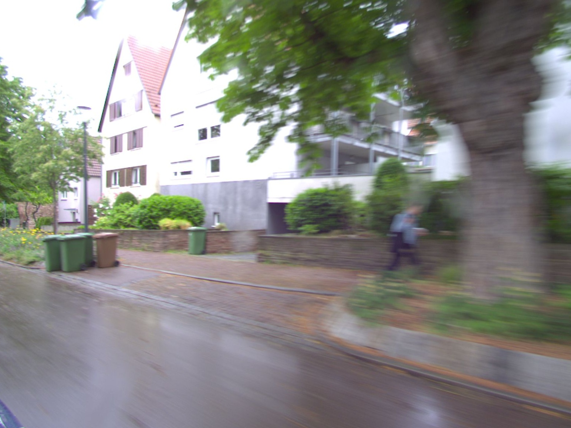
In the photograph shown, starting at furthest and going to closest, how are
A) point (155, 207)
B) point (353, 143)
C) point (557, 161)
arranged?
point (353, 143), point (155, 207), point (557, 161)

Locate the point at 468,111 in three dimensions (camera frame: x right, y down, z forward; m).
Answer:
(2.02, -1.10, 4.11)

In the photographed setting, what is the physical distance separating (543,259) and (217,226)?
17.1 meters

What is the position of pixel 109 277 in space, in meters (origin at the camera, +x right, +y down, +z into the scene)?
(-4.77, 1.67, 9.92)

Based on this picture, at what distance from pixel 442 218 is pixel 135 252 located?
1268cm

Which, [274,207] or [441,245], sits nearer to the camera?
[441,245]

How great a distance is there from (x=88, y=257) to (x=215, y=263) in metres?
4.00

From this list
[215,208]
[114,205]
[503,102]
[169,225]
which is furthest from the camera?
[114,205]

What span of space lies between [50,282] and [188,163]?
12.1m

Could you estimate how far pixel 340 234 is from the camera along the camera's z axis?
10561mm

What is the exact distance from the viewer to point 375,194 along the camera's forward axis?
11.5m

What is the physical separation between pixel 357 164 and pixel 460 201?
38.2ft

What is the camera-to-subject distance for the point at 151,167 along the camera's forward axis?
2478 cm

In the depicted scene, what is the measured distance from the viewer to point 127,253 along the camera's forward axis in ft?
51.2

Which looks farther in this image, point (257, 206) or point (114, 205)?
point (114, 205)

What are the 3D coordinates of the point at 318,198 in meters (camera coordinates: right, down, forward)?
(1.02, -0.45, 11.26)

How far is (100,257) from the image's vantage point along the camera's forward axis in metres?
11.4

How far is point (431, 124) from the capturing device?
18.4 feet

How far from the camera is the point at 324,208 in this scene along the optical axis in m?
11.1

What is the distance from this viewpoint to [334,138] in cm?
892

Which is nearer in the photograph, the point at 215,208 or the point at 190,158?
the point at 215,208

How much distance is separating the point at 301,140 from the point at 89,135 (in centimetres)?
1010

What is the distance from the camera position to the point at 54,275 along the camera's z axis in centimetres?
1054
